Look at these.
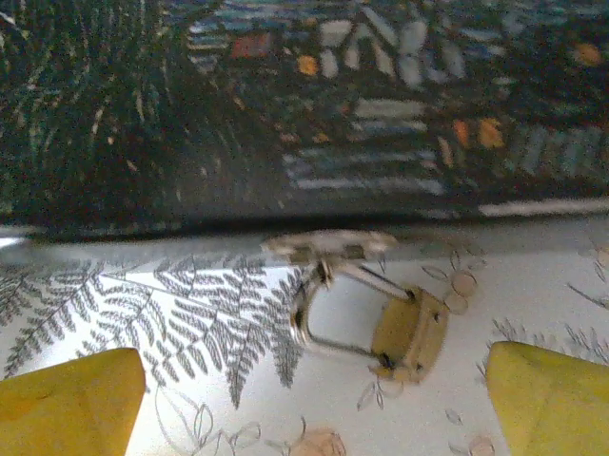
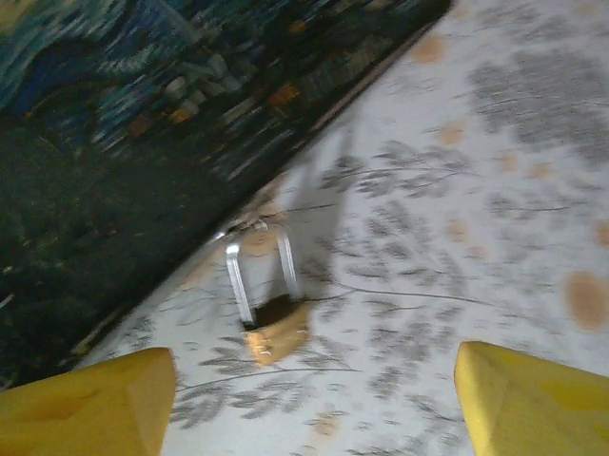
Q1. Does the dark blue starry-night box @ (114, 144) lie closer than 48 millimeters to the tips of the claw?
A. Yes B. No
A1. B

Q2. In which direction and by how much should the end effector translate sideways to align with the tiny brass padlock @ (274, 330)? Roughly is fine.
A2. left: 16 millimeters

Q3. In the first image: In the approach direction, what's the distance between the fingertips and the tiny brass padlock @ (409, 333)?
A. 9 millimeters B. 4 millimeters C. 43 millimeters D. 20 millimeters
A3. D

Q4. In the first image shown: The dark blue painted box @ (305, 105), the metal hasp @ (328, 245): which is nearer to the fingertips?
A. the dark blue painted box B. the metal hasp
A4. B

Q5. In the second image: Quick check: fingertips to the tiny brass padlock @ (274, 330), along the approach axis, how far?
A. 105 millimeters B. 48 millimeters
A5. B

